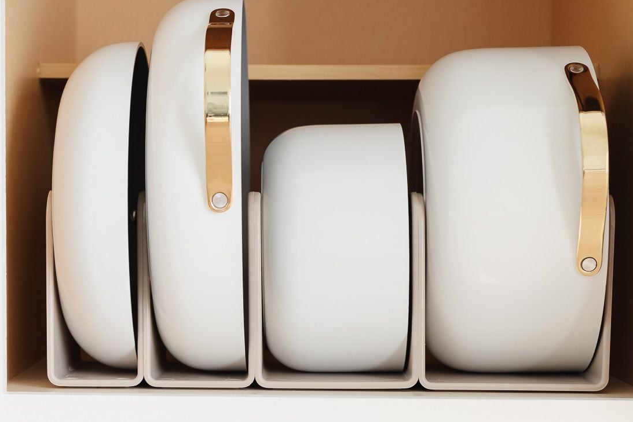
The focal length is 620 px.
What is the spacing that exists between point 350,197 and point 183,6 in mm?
220

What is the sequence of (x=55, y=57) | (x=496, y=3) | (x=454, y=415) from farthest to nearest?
1. (x=496, y=3)
2. (x=55, y=57)
3. (x=454, y=415)

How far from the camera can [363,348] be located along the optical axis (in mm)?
552

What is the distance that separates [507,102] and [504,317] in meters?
0.18

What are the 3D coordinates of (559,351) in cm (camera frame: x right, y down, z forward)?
(22, 13, 55)

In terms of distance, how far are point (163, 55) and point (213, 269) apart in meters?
0.18

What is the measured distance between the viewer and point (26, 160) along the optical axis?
24.7 inches

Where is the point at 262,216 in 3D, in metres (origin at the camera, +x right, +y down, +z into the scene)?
(-0.05, 0.00, 0.57)

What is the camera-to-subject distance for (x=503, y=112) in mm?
529

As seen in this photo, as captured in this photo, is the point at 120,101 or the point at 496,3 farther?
the point at 496,3

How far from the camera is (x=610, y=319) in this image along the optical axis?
0.54 m

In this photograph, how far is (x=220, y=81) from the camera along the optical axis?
1.62 ft

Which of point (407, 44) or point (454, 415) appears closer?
point (454, 415)

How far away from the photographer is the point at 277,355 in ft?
1.88

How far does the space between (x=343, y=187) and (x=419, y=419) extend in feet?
0.68

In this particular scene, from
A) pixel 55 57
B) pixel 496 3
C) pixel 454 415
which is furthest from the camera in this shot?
pixel 496 3

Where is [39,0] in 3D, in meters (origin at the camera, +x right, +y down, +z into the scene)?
(-0.31, -0.24, 0.71)

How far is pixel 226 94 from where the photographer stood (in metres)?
0.49

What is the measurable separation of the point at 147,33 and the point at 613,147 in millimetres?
662

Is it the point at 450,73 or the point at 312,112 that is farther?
the point at 312,112

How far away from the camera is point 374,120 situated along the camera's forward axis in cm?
91

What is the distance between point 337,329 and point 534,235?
7.3 inches

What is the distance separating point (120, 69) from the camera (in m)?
0.55
